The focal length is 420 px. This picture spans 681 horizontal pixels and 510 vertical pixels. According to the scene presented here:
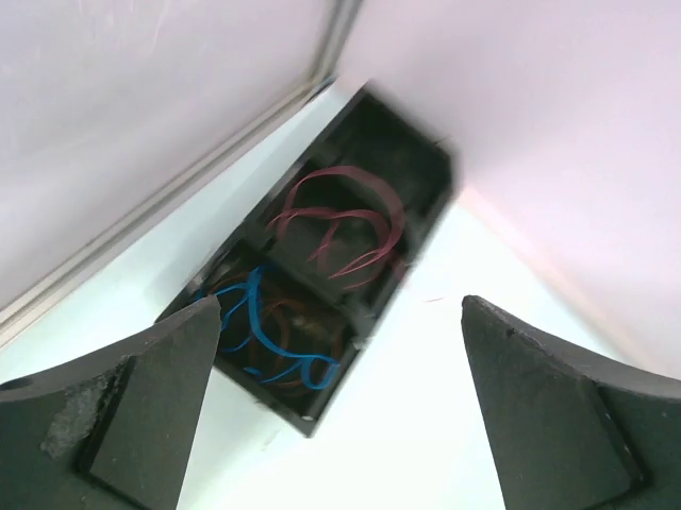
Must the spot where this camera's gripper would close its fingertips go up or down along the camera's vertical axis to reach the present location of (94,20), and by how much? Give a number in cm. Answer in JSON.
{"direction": "up", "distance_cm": 16.7}

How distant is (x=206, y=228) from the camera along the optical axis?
475mm

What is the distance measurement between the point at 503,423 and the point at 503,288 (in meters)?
0.497

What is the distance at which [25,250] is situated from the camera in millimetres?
382

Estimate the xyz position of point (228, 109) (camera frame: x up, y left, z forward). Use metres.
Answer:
(0.176, 0.138, 0.491)

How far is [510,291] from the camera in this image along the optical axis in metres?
0.579

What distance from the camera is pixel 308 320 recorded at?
1.534ft

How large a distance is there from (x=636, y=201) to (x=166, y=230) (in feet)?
1.696

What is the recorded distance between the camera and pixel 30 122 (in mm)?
279

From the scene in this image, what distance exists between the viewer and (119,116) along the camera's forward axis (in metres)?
0.346

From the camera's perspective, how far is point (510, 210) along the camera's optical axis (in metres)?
0.570

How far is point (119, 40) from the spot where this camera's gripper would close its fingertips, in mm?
267

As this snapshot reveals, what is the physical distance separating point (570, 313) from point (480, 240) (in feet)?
0.567

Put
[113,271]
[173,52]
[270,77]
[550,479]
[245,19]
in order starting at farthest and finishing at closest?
[270,77] → [113,271] → [245,19] → [173,52] → [550,479]

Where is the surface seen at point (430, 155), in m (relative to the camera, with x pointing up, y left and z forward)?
(0.130, -0.109, 0.523)

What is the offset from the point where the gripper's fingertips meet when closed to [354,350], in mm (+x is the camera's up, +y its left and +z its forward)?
(-79, -13, 287)

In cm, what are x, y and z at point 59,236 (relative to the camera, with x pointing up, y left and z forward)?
(2.2, 28.3, 40.9)

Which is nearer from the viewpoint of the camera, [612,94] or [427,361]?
[612,94]

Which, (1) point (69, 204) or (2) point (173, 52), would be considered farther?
(1) point (69, 204)

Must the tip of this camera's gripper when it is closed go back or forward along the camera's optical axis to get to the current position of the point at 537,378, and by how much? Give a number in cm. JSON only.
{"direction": "back", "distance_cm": 5.6}

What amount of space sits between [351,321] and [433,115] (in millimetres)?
301

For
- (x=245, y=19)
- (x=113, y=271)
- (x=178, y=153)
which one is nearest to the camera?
(x=245, y=19)

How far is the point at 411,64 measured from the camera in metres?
0.510

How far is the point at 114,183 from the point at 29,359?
184 mm

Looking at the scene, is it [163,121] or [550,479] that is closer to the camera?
[550,479]

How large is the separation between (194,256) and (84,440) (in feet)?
1.334

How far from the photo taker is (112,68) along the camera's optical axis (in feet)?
0.985
